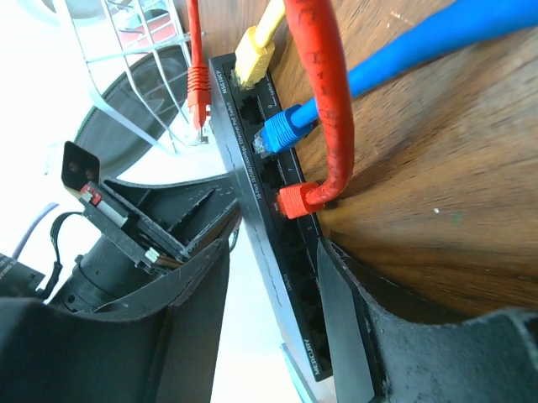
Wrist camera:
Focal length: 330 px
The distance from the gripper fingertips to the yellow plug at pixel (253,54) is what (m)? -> 0.079
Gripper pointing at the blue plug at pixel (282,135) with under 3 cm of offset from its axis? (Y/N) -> N
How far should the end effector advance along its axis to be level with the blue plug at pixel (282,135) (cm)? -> 2.0
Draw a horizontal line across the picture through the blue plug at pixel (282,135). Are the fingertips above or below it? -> below
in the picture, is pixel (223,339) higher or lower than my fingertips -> lower
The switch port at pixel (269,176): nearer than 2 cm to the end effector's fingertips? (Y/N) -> N
